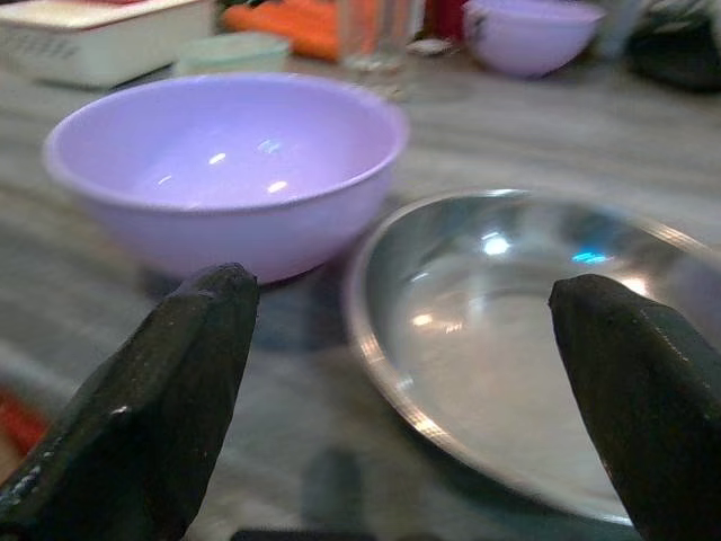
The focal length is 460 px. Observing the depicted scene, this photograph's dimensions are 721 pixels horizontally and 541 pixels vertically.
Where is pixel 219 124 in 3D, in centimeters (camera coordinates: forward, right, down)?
(24.0, -7.3, -7.4)

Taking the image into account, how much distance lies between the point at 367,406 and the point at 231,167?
15.0 cm

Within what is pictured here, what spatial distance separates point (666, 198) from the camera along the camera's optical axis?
0.934 ft

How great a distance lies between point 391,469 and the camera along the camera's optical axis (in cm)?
14.0

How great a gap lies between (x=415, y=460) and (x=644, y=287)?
12.2cm

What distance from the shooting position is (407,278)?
0.602 ft

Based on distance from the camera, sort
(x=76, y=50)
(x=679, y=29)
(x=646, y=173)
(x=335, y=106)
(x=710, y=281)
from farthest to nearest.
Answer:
(x=679, y=29) → (x=76, y=50) → (x=646, y=173) → (x=335, y=106) → (x=710, y=281)

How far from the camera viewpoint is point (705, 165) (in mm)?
329

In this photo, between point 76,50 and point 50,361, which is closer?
point 50,361

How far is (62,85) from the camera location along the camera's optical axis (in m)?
0.40

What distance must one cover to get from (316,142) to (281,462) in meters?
0.16

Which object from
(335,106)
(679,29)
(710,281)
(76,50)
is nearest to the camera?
(710,281)

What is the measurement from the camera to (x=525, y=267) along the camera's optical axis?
0.20 meters

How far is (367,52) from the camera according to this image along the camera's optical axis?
1.260 ft

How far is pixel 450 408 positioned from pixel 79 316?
15.0 cm

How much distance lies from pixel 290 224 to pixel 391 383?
0.06 m

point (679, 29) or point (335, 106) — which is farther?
point (679, 29)

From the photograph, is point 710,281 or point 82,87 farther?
point 82,87

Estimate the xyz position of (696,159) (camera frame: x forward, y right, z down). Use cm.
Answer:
(33.6, 25.2, -7.8)

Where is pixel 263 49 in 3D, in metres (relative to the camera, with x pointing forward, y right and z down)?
(0.365, -0.076, -0.173)

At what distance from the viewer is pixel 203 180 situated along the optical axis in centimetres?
23.7

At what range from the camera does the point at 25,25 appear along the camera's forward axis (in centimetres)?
36.1

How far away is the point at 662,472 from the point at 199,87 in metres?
0.24
